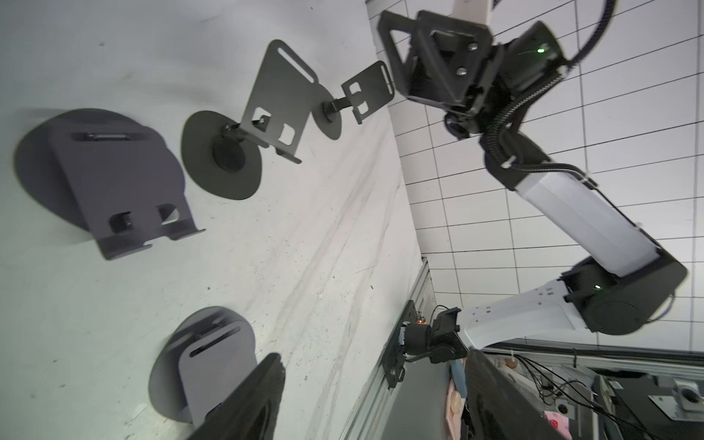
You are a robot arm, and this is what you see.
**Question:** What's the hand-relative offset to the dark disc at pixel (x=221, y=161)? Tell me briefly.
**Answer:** Approximately 14.3 cm to the left, 2.7 cm up and 18.4 cm forward.

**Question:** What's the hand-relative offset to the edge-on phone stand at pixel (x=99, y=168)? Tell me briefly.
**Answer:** Approximately 17.2 cm to the left, 4.4 cm up and 9.5 cm forward.

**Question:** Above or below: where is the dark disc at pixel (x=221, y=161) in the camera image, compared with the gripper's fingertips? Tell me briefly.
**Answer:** The dark disc at pixel (x=221, y=161) appears above the gripper's fingertips in the camera image.

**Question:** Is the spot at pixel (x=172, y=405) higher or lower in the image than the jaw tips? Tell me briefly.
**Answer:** The spot at pixel (x=172, y=405) is lower in the image.

